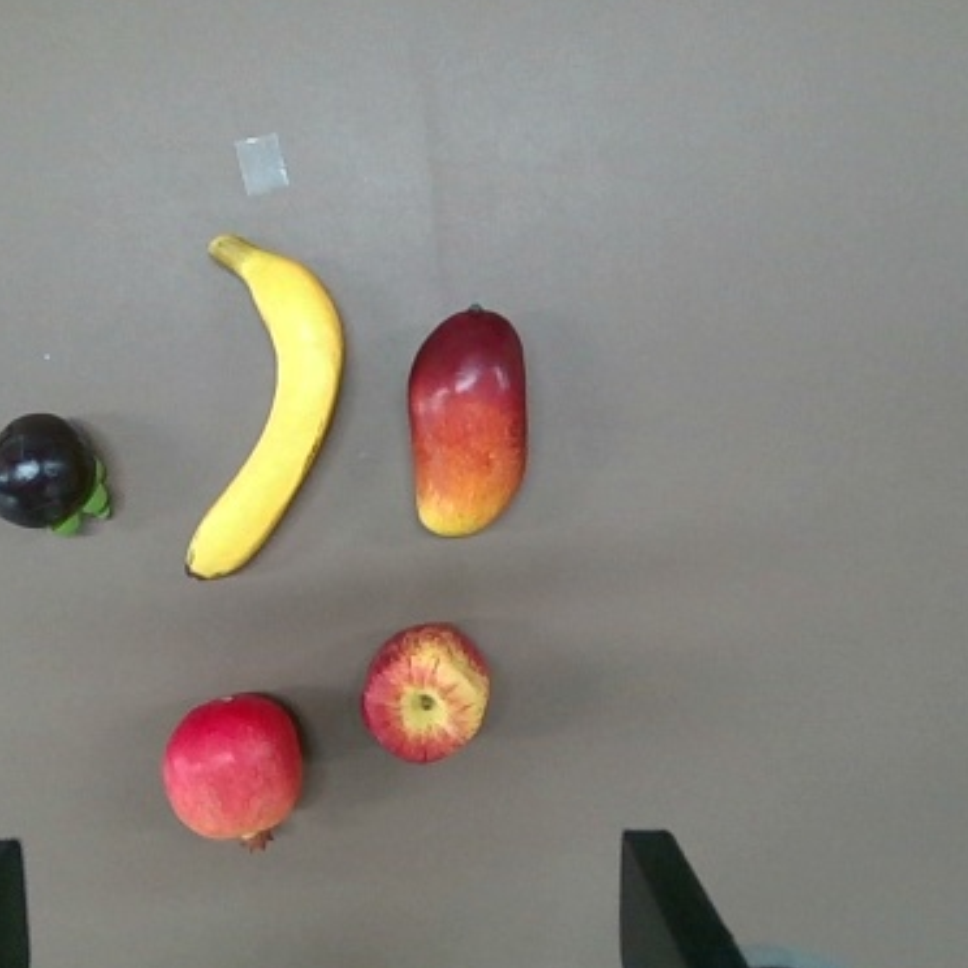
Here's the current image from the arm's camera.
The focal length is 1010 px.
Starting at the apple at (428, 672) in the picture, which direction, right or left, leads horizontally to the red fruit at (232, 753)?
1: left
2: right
1
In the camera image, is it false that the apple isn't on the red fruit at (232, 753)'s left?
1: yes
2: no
2
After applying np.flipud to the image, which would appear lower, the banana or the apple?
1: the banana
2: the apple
1
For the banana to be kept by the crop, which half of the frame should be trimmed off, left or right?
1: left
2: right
2
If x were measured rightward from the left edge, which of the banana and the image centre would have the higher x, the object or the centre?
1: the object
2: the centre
2
